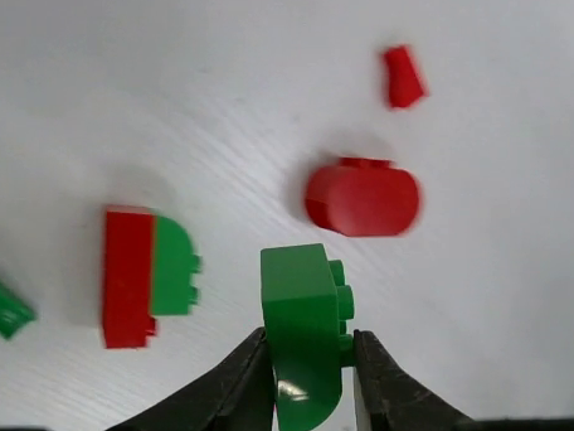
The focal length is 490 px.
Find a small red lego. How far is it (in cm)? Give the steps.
Location: (358, 197)
Edges: (305, 197), (419, 197)
Span in pixels = 419 - 305 = 114 px
Actual span ≈ 6.7 cm
Depth = focal length * actual span / span in pixels = 490 * 6.7 / 114 = 28.8 cm
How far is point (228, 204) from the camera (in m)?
0.27
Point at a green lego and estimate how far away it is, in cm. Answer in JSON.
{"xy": [307, 298], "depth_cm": 12.6}
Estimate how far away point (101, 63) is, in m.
0.22
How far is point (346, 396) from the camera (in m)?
0.34
